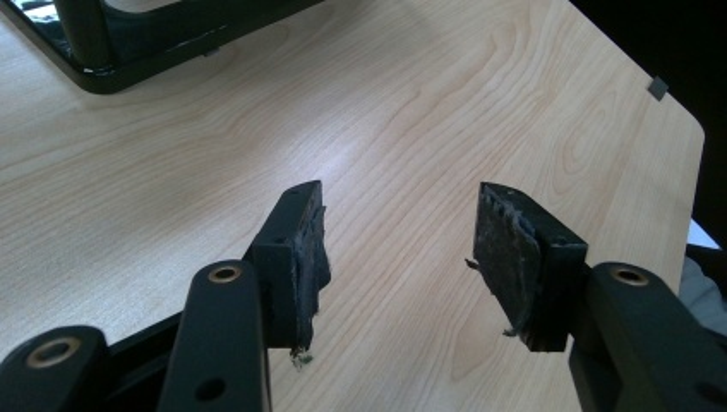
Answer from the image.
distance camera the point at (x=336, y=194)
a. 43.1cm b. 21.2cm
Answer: b.
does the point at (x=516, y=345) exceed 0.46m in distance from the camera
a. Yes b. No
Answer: b.
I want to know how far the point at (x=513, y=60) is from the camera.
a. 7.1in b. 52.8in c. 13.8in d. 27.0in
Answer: c.
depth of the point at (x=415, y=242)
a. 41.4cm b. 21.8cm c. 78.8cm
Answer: b.
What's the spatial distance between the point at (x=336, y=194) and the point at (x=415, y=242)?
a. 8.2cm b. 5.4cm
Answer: b.
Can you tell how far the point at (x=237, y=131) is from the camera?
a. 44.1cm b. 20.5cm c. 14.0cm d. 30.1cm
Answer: b.
